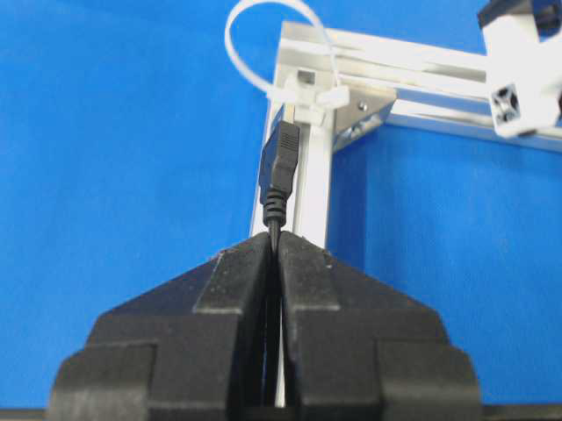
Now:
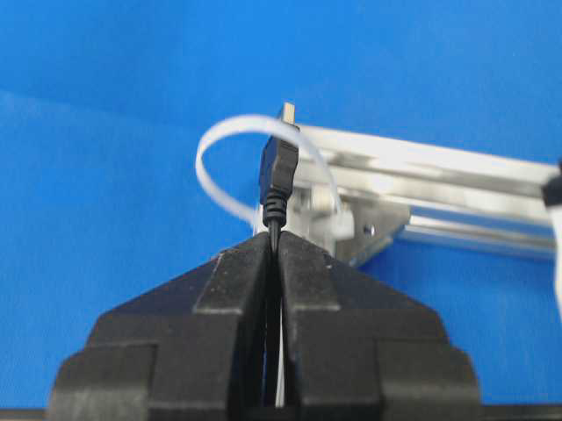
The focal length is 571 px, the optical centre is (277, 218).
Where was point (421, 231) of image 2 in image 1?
[406, 114]
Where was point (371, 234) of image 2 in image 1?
[364, 109]
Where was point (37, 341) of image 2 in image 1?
[95, 190]
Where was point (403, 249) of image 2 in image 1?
[391, 132]
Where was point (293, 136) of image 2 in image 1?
[302, 5]
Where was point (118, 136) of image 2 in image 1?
[152, 39]
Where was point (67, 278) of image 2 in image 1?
[116, 146]
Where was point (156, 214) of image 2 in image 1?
[186, 100]
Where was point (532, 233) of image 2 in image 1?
hidden
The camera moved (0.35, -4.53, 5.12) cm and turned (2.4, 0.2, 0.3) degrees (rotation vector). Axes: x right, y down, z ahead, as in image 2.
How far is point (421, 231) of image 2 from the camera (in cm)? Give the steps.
Match in image 1: (406, 114)
Lens distortion: small
With the camera's turn undone = (406, 114) rotated by (-2.4, -0.2, -0.3) degrees = (403, 138)
Shift in y = 138 − 231 = -93 px
Pixels from centre = 138 − 218 = -80 px
Depth = (focal length × move down − pixels from centre × move ahead) / shift = (571 × (-4.53) − (-80) × 5.12) / (-93) = (-2586.63 − (-409.6)) / (-93) = -2177.03 / (-93) = 23.4 cm
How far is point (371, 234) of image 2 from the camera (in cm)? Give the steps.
Match in image 1: (364, 109)
Lens distortion: small
With the camera's turn undone = (364, 109) rotated by (-2.4, -0.2, -0.3) degrees = (361, 133)
Shift in y = 133 − 234 = -101 px
Pixels from centre = 133 − 218 = -85 px
Depth = (focal length × move down − pixels from centre × move ahead) / shift = (571 × (-4.53) − (-85) × 5.12) / (-101) = (-2586.63 − (-435.2)) / (-101) = -2151.43 / (-101) = 21.3 cm
